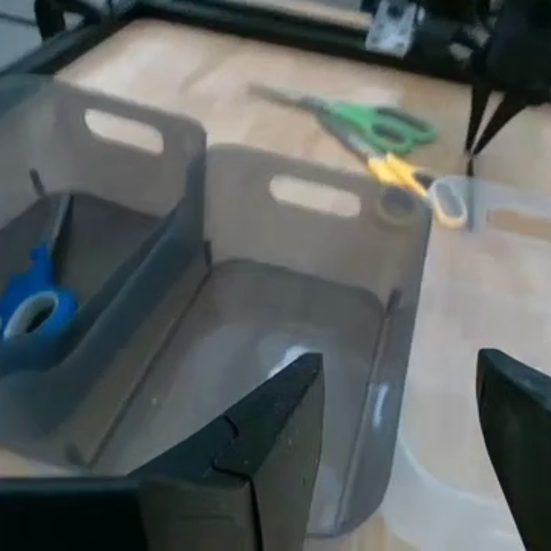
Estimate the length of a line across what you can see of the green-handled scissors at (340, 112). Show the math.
Physical size ≈ 19.3 cm
Opposite edges: (256, 84), (428, 142)
Size in the image = √((428 - 256)² + (142 - 84)²) = 182 px
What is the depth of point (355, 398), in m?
0.27
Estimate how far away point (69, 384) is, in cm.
21.4
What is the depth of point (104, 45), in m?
0.53
